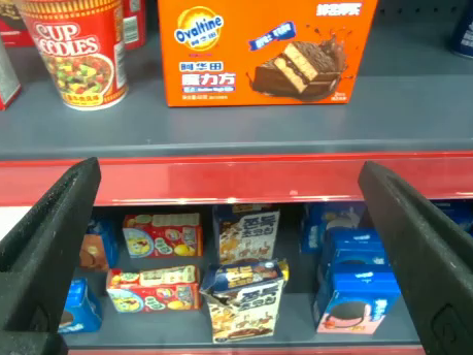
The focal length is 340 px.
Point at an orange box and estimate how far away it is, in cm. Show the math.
Pixel: (270, 51)
Opposite edges: (162, 53), (363, 53)
Span in the image = 363 - 162 = 201 px
Real span: about 17.2 cm
Depth = focal length * real span / span in the image = 340 * 17.2 / 201 = 29.1 cm
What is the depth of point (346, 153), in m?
0.266
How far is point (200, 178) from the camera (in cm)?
27.2
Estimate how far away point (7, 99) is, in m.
0.333
